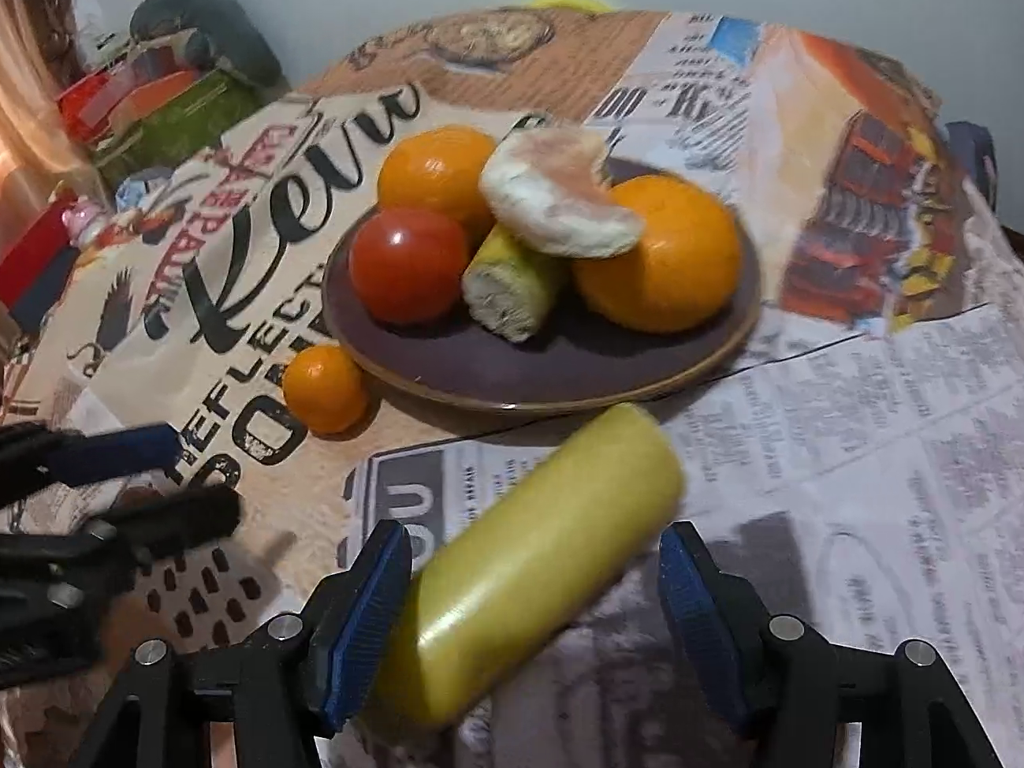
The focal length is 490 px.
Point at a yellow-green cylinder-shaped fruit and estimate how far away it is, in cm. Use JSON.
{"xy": [539, 569], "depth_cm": 11.3}
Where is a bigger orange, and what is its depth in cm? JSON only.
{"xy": [661, 254], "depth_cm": 15.0}
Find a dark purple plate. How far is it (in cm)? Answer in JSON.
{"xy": [547, 372], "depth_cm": 17.2}
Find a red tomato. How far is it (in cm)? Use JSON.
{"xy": [409, 266], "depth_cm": 16.3}
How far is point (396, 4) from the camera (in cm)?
91.4
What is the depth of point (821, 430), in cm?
15.3
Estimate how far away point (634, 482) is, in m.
0.123
